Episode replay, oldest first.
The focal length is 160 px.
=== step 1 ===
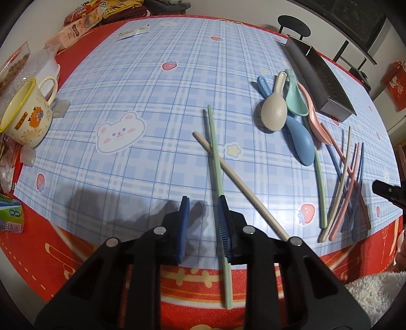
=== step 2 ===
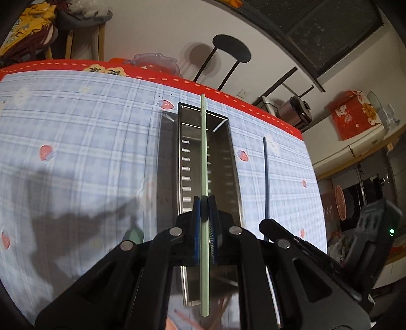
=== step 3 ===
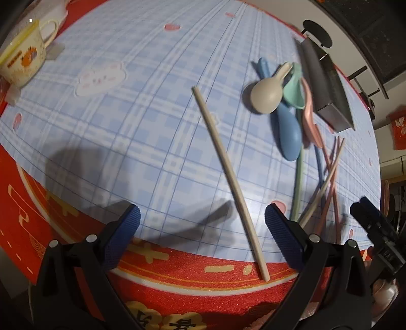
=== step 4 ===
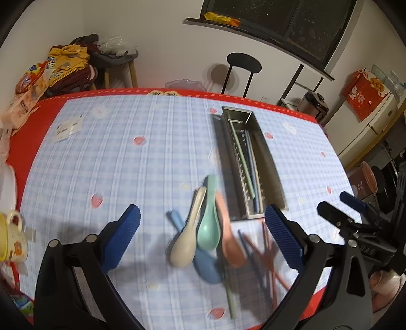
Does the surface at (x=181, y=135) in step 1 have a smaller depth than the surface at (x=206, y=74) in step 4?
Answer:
yes
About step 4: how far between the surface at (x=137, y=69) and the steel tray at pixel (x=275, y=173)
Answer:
~118 centimeters
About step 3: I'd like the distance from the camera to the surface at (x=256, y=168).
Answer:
~16 centimeters
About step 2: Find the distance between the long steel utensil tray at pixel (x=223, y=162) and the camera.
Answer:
~26 centimeters
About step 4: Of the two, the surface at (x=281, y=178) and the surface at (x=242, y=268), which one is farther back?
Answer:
the surface at (x=281, y=178)
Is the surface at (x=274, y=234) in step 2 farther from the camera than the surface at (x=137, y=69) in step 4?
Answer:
no
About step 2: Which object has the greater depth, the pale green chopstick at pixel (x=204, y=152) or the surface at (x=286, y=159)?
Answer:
the surface at (x=286, y=159)
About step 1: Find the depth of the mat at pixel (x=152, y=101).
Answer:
~19 centimeters
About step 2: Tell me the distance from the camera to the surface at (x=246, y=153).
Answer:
~33 centimeters
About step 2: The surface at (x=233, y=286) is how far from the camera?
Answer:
~17 centimeters
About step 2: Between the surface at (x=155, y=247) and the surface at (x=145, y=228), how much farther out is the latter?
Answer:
~12 centimeters
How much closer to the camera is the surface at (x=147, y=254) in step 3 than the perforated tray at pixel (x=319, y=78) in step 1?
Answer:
9 centimeters
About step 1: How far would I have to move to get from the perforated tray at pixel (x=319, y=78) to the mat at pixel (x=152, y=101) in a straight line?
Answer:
~30 centimeters
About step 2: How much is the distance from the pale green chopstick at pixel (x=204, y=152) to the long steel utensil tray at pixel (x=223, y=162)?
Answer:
~12 centimeters
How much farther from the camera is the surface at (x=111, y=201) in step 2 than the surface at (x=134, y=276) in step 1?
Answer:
13 centimeters
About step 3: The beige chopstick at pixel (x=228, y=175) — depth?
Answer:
~15 centimeters
